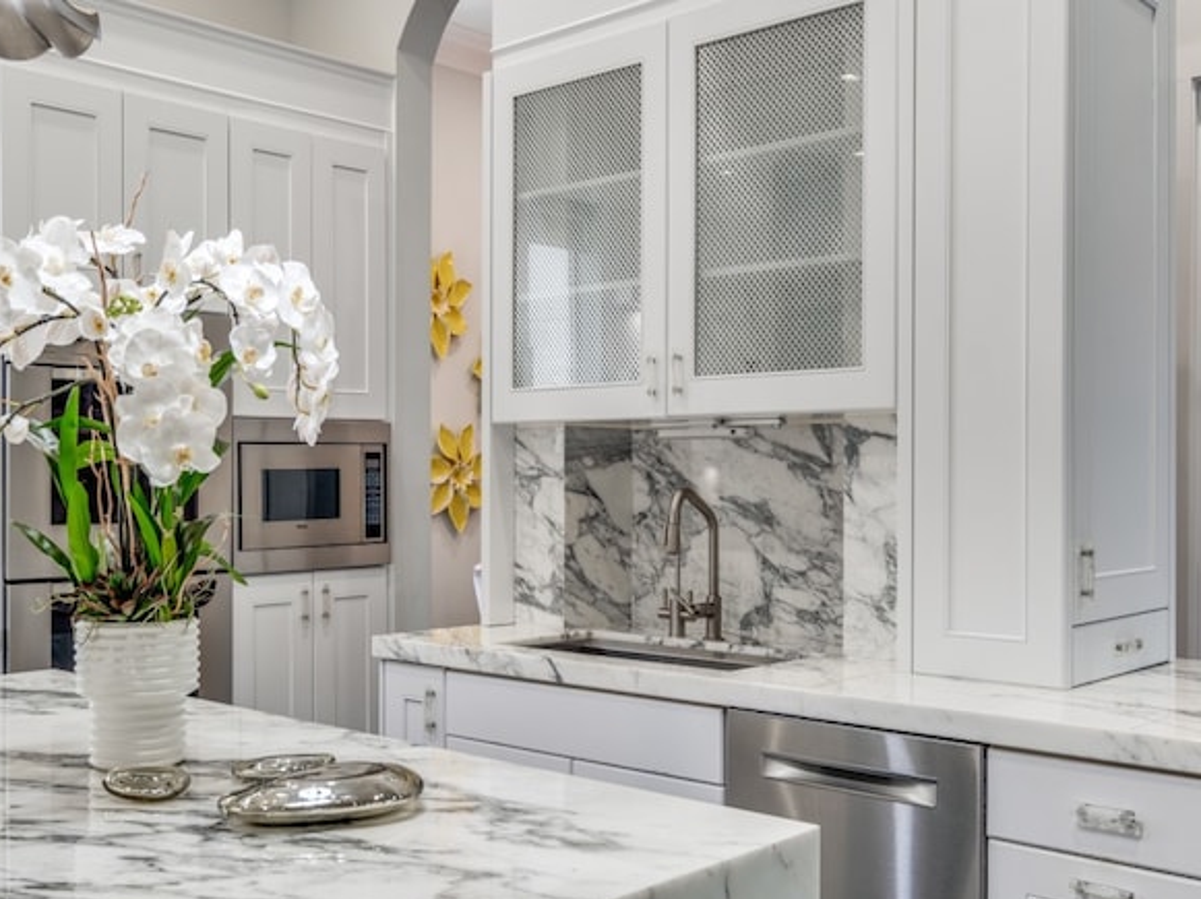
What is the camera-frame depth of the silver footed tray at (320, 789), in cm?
141.3
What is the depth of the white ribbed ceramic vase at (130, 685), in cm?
161.6
